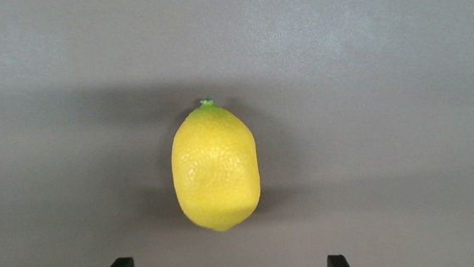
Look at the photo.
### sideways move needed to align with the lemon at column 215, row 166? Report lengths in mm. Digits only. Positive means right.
-13

